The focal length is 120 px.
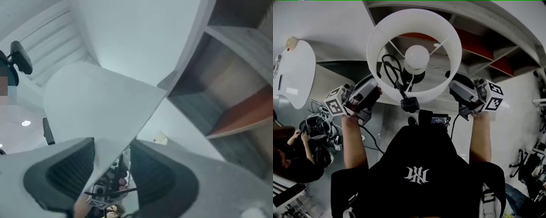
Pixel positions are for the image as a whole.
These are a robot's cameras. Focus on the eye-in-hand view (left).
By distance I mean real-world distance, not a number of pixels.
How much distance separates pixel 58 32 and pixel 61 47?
0.276m

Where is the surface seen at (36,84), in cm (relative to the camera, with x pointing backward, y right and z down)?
(-157.5, -174.2, -37.2)

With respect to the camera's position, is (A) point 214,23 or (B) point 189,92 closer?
(A) point 214,23

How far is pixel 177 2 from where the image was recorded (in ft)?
0.901

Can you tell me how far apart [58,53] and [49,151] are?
2.012 meters

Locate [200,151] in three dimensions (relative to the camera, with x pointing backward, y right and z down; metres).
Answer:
(-0.912, 0.502, 0.343)

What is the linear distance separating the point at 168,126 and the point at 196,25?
913 millimetres

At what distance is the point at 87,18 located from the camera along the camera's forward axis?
2.801 ft

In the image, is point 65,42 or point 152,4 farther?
point 65,42

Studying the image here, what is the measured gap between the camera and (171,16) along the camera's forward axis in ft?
1.089

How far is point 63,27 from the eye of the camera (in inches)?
45.54

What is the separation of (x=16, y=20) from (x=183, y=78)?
1720 millimetres

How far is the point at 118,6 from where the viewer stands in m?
0.468

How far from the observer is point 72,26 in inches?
49.02

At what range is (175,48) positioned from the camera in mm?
440

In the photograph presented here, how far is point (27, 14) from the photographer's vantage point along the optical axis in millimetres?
672

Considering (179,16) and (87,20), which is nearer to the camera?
(179,16)

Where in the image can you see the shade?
(96,102)
